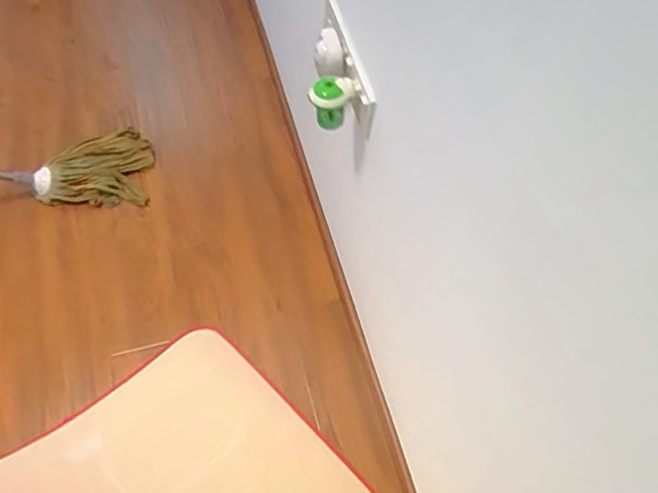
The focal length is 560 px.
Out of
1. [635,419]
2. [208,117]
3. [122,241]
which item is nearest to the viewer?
[635,419]

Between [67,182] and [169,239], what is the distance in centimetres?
29.4

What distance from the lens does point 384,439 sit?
1305 mm

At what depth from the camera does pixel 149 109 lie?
1.600 m

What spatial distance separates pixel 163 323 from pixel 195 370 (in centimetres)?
15.7

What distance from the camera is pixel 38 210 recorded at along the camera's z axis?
1.436 m

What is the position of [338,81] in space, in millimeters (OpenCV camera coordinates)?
(14, -251, 859)

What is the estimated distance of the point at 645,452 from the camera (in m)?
1.146

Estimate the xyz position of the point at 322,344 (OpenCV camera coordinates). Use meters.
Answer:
(-0.016, 0.244, 1.398)

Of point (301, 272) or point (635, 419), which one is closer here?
point (635, 419)

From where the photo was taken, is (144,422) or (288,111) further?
(288,111)

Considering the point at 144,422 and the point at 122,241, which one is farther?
the point at 122,241

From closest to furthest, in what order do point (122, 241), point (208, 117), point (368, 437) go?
point (368, 437), point (122, 241), point (208, 117)

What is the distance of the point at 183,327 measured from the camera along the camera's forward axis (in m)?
1.394

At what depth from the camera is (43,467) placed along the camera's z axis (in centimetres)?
109.0

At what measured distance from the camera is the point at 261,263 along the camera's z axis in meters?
1.472

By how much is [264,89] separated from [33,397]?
1028 millimetres

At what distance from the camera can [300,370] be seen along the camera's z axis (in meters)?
1.377

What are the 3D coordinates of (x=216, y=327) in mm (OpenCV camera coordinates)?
(-277, 199, 1390)

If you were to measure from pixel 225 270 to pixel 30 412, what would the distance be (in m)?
0.551

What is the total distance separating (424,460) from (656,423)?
50.1 cm

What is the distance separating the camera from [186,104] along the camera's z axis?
5.284 feet

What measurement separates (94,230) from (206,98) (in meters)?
0.498
